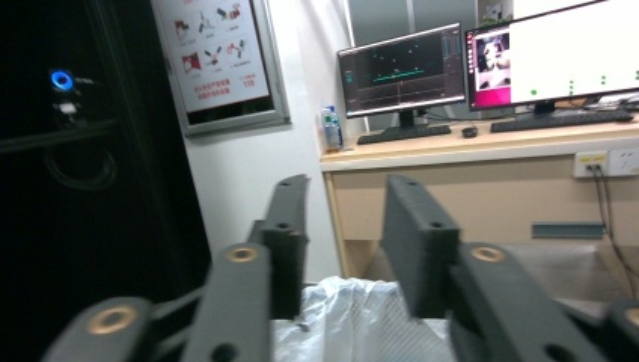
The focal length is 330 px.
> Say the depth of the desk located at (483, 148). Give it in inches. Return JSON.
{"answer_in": 47.7}
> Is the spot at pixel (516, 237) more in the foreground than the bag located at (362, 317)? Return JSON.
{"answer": false}
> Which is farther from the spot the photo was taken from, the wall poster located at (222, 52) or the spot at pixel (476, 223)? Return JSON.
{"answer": "wall poster located at (222, 52)"}
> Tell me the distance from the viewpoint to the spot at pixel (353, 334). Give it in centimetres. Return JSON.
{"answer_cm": 24.1}
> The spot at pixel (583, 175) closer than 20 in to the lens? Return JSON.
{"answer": false}
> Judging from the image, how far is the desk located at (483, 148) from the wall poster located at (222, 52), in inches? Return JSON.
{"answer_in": 46.9}
